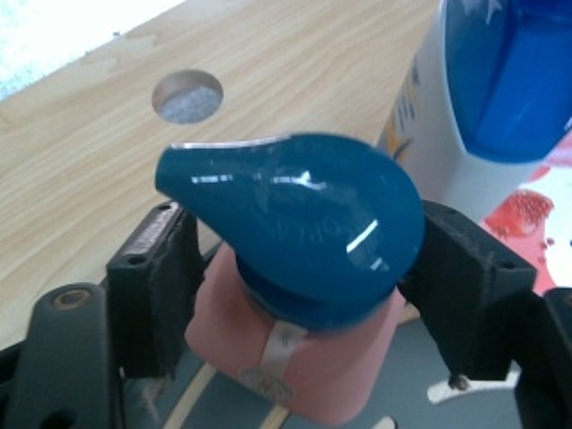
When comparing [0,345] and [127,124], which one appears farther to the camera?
[127,124]

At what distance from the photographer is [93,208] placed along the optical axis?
23.0cm

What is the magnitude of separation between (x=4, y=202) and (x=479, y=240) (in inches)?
10.21

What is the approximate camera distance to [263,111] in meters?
0.266

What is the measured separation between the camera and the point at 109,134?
253 mm

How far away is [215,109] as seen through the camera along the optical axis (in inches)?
10.51

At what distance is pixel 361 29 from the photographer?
30.4 centimetres

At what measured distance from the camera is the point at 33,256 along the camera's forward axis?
0.215 meters

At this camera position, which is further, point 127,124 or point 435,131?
point 127,124

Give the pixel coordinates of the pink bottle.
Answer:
[294, 356]

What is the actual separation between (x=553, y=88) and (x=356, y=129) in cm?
18.4

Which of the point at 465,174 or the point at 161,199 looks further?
the point at 161,199

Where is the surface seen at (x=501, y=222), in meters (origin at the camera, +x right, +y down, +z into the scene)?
(0.084, 0.003, 0.156)

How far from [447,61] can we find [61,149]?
0.788ft

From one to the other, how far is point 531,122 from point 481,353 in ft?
0.166

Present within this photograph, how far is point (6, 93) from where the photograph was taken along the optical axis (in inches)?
40.63

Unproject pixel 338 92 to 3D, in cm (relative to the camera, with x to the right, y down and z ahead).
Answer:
(3.7, -8.6, 27.5)

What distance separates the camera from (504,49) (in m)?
0.079
